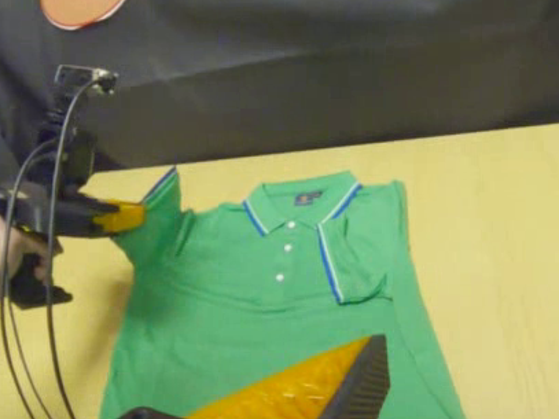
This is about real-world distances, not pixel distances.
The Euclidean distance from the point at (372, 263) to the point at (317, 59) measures 15 inches.
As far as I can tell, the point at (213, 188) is 31 inches from the camera.
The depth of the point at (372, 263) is 20 inches.
